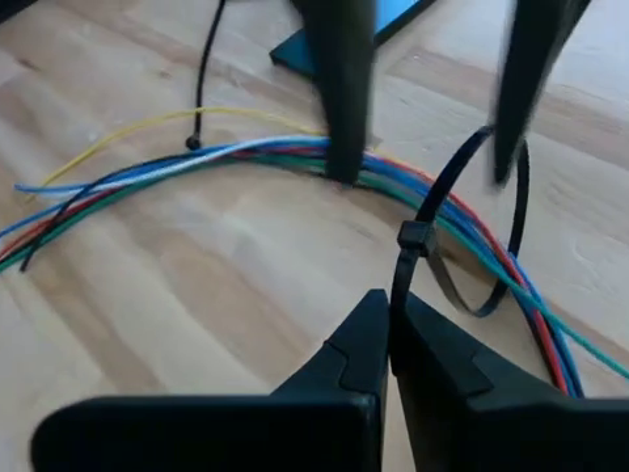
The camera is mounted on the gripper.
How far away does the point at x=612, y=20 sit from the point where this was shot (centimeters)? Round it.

Estimated at 24cm.

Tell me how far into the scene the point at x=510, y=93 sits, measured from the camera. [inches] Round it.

4in, roughly.

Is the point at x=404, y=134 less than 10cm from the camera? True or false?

False.

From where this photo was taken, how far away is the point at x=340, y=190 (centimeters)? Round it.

22cm, roughly.

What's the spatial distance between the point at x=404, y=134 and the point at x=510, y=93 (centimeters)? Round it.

Estimated: 14cm.

